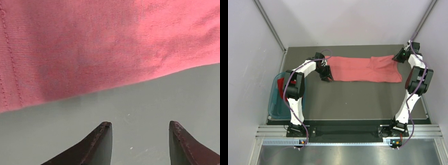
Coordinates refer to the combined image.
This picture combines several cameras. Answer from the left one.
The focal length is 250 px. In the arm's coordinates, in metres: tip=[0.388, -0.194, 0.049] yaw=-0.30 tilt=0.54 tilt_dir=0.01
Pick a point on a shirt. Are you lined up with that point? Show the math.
Shirt: at (122, 6)
Going straight down, the gripper lands at: (115, 95)
Error right in the picture ~ 0.004 m
Error up in the picture ~ 0.065 m
Picture right, in the arm's axes = (cos(yaw), sin(yaw)) = (cos(-0.30), sin(-0.30)) = (0.955, -0.296)
Picture up, in the arm's axes = (-sin(yaw), cos(yaw)) = (0.296, 0.955)
Move = error right * picture right + error up * picture up = 0.004 * (0.955, -0.296) + 0.065 * (0.296, 0.955) = (0.023, 0.061) m
Goal = tip + move = (0.388, -0.194) + (0.023, 0.061) = (0.411, -0.133) m
Distance to move = sqrt(0.023**2 + 0.061**2) = 0.065 m
Lined up (within 0.02 m)? 0.065 >= 0.02, so no
